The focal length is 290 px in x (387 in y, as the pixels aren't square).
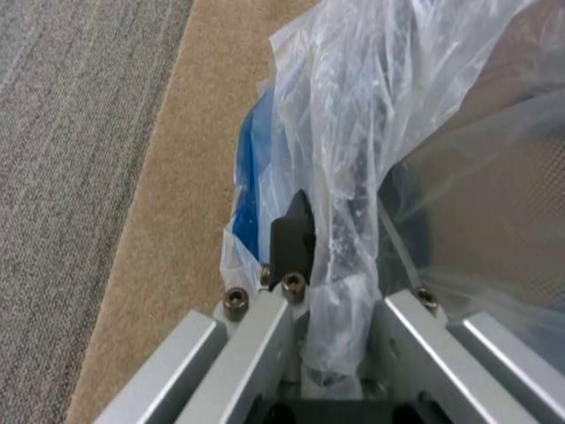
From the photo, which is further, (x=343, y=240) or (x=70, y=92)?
(x=70, y=92)

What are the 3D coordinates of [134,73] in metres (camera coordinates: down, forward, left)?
(-0.170, 0.456, 0.239)

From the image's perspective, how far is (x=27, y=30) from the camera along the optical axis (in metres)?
0.491

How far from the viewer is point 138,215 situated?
371mm

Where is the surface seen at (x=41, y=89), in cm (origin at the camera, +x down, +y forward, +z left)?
(-14.9, 44.9, 38.4)

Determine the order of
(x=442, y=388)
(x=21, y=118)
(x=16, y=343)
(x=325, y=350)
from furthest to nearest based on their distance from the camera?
(x=21, y=118) → (x=16, y=343) → (x=325, y=350) → (x=442, y=388)

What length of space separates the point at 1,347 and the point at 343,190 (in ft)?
1.414

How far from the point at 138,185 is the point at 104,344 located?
15.4cm

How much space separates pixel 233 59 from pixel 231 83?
0.038 m

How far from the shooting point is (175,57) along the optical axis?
0.466 m

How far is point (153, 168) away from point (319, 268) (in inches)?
14.04

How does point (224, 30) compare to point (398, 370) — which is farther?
point (224, 30)

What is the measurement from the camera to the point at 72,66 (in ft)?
1.524

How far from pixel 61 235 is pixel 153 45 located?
267 mm

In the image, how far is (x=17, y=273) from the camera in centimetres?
35.3

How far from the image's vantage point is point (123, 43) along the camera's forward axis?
0.479 metres

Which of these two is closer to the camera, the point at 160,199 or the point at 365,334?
the point at 365,334

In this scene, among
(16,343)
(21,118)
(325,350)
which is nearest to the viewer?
(325,350)

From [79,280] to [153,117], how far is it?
0.195m

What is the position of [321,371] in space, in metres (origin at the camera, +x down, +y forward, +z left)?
(0.039, 0.094, -0.013)

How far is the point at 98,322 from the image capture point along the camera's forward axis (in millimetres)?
329

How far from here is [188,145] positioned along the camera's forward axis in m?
0.406

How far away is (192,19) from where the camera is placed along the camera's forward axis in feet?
1.604
